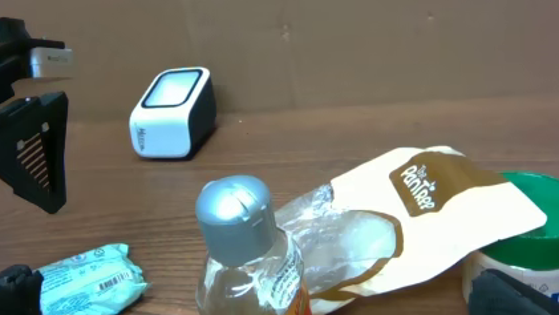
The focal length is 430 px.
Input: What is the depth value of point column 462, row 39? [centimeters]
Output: ~54.6 cm
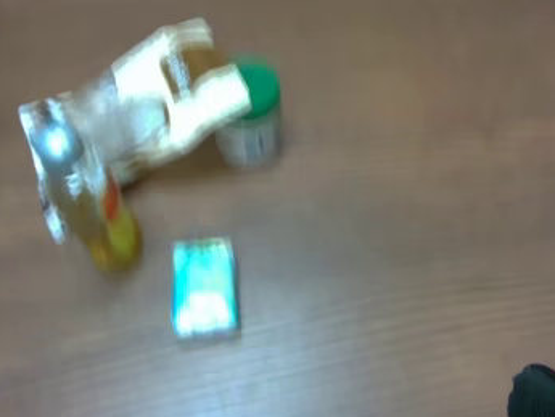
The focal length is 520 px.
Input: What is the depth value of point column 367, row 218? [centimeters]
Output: ~49.5 cm
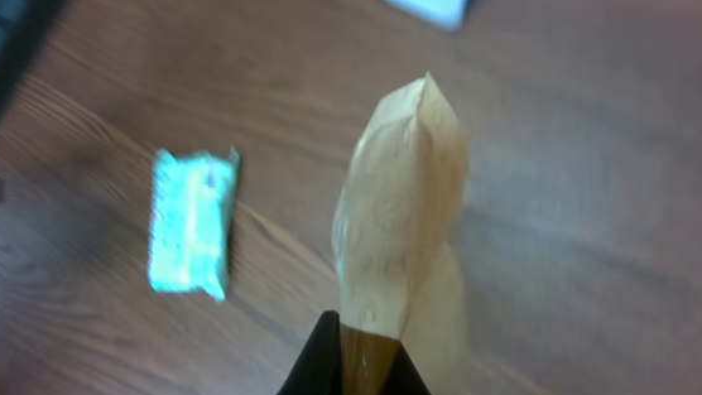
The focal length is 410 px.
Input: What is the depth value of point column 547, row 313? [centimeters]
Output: ~30.6 cm
